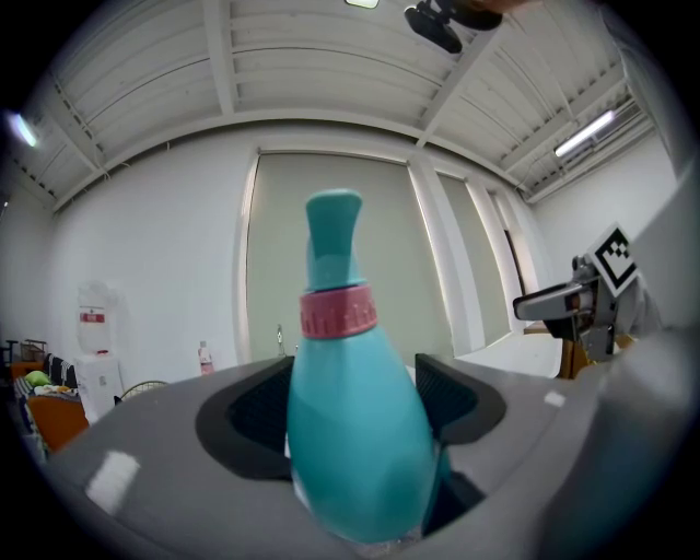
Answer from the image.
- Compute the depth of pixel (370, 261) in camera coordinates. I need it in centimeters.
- Approximately 119.4 cm
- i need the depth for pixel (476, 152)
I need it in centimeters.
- Approximately 151.7 cm
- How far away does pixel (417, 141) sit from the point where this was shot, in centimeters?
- Approximately 141.8 cm
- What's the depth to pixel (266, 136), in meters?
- Approximately 1.071 m
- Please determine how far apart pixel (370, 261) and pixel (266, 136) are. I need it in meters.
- Approximately 1.426 m
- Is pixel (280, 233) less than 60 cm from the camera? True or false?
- False
